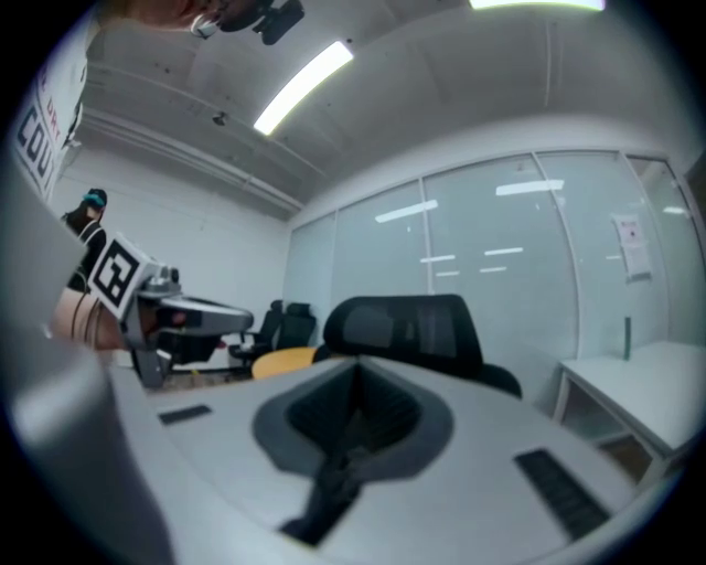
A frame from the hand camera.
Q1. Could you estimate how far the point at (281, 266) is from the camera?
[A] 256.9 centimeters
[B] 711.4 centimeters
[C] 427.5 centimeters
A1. A

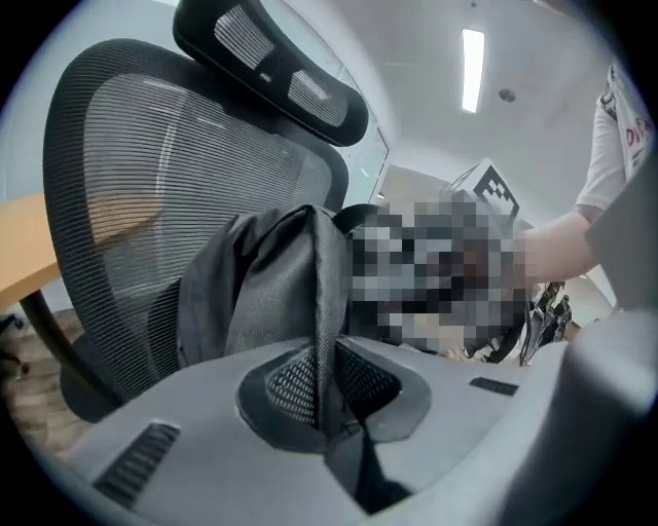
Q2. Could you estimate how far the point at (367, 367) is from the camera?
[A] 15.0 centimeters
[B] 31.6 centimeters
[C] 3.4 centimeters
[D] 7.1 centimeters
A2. D

